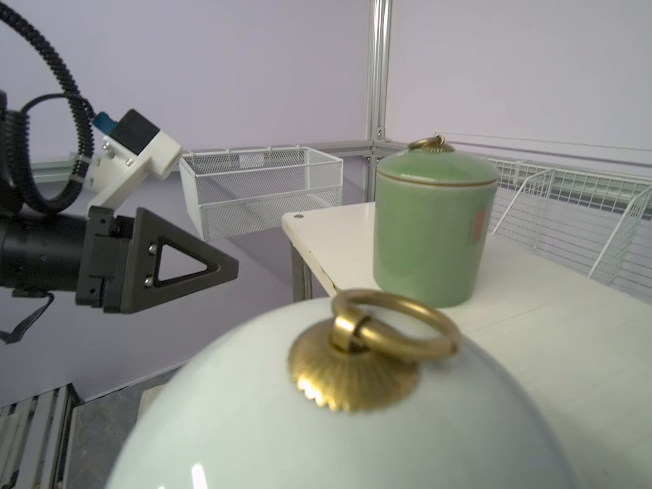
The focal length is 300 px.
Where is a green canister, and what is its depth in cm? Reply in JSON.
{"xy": [437, 184], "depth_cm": 17.1}
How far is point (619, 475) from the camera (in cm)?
11.1
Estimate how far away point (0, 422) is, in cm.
50.9
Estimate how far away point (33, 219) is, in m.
0.194
